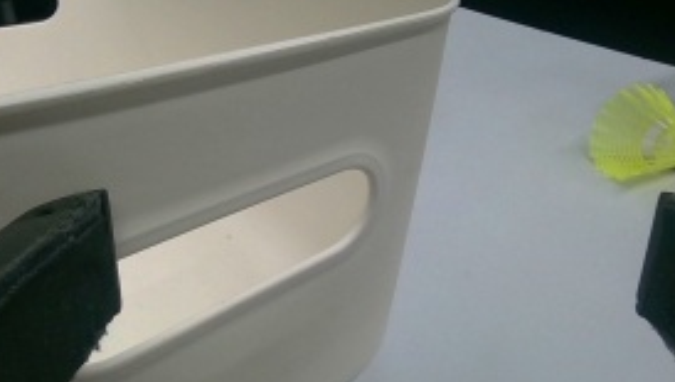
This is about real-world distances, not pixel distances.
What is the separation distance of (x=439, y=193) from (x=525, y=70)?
273mm

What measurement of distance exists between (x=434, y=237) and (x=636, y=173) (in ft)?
0.518

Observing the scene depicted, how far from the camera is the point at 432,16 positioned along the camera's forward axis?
14.3cm

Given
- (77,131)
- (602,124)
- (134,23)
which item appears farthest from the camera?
(602,124)

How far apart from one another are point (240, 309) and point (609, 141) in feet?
1.033

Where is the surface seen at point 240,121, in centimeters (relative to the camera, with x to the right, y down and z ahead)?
(-2.1, -1.5, 11.5)

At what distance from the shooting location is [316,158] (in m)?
0.138

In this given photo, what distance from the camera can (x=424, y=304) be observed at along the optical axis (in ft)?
0.857

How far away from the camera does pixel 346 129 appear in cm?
14.2

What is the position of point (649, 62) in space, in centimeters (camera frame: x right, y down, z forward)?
(34.7, -14.3, 59.2)

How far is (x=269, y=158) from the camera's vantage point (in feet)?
0.415

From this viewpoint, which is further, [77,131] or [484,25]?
[484,25]

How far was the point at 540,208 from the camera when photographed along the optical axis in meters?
0.337

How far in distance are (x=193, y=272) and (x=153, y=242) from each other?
16.0cm

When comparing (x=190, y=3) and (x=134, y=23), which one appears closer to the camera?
(x=190, y=3)

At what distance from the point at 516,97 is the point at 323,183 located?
31.1 centimetres

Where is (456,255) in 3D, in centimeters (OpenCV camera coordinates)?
(6.5, 3.5, 29.4)

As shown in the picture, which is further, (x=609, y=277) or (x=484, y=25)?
(x=484, y=25)

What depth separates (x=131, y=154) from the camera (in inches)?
3.95

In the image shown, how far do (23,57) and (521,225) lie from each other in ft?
1.002

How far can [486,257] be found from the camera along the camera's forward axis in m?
0.294

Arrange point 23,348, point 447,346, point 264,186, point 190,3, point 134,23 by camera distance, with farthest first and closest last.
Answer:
point 134,23 > point 190,3 > point 447,346 > point 264,186 > point 23,348

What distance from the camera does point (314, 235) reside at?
0.843 feet
